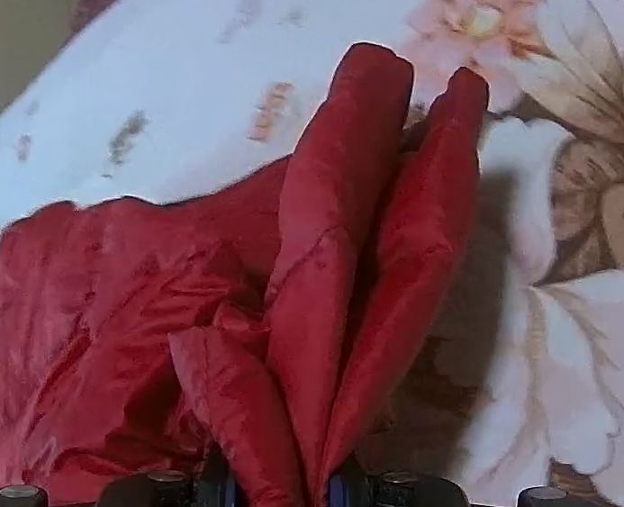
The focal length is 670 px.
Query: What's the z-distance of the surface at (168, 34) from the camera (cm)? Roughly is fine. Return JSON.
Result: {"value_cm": 48}
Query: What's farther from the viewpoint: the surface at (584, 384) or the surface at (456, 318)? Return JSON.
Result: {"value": "surface at (456, 318)"}
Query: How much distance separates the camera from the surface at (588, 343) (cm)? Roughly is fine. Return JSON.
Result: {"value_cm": 18}
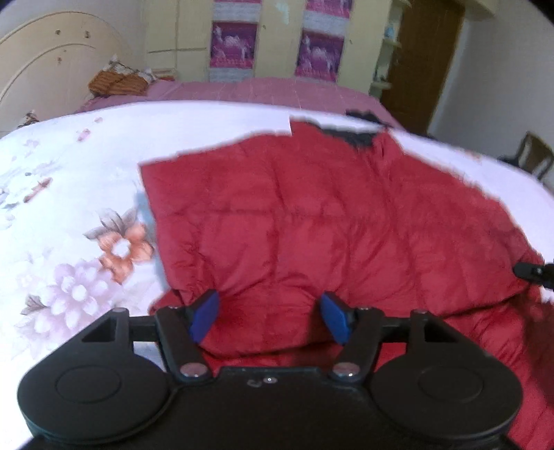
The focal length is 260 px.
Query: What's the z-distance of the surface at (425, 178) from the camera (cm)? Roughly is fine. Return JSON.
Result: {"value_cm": 32}
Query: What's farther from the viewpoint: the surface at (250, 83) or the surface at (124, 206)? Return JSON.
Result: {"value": "surface at (250, 83)"}
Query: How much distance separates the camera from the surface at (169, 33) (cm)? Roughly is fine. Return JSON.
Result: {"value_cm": 163}
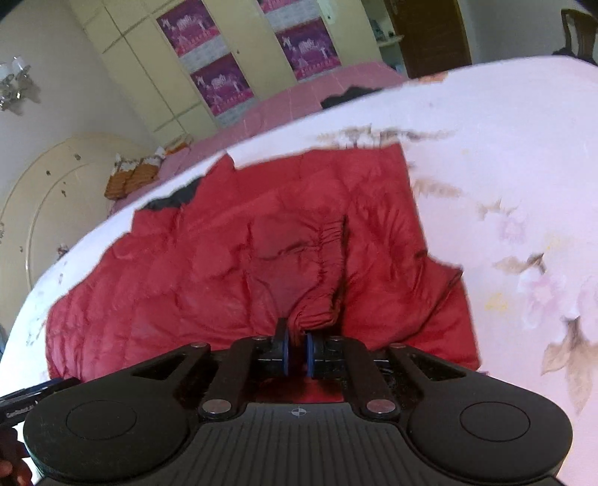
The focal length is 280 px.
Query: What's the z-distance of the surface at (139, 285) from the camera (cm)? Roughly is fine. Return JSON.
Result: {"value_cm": 27}
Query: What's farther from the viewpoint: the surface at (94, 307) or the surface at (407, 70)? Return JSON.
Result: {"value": "surface at (407, 70)"}
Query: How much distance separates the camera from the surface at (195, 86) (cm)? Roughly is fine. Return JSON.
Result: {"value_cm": 192}
